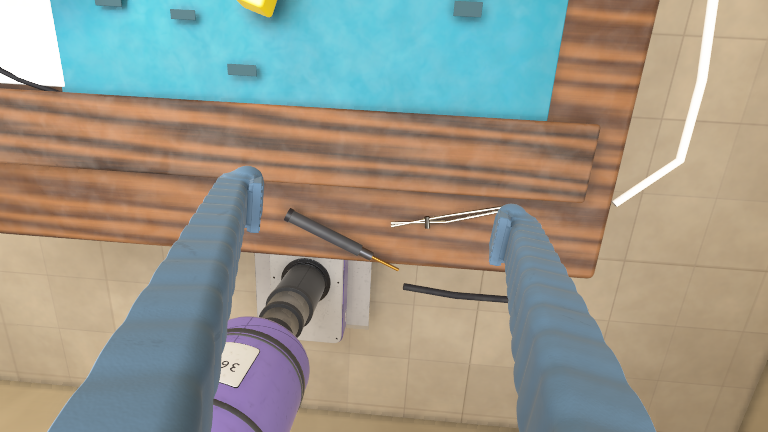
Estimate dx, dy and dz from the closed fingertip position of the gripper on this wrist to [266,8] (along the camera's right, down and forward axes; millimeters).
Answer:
(-206, -367, 334)

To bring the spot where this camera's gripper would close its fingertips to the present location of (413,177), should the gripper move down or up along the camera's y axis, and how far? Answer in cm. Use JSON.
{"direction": "up", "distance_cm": 7.7}

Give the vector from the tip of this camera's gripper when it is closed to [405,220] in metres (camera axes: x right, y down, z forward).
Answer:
(0.052, 0.013, 0.488)

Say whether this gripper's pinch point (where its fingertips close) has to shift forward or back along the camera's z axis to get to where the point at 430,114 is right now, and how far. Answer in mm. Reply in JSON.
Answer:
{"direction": "forward", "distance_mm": 409}

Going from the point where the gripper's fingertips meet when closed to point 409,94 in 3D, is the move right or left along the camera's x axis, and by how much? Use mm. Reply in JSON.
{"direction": "right", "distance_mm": 55}

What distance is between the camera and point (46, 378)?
6.329ft

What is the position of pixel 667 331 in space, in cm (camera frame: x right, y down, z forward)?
(130.6, 53.2, 164.4)

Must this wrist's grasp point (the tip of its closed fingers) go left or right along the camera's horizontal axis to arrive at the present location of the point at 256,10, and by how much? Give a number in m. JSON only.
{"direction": "left", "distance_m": 0.228}

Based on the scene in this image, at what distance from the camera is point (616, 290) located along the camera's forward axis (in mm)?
1604

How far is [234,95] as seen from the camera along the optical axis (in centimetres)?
73.4

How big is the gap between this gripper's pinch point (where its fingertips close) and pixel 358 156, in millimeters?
453

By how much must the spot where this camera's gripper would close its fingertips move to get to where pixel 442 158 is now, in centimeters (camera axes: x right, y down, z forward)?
(12.3, -11.4, 42.5)

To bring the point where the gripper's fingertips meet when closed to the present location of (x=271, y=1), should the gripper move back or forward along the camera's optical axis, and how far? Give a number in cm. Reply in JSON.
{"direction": "forward", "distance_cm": 34.0}

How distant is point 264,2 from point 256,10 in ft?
0.11

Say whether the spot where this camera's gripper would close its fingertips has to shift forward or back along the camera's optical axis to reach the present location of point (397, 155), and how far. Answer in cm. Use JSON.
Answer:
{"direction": "forward", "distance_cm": 42.9}

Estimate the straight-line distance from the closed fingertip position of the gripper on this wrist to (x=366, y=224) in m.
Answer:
0.50

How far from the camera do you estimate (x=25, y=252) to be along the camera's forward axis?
5.662 feet

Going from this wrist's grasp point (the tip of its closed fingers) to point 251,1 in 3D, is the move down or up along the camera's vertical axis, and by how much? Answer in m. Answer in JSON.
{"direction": "up", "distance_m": 0.369}

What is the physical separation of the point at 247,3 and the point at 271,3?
0.140 feet

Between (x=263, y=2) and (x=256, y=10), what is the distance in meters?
0.04
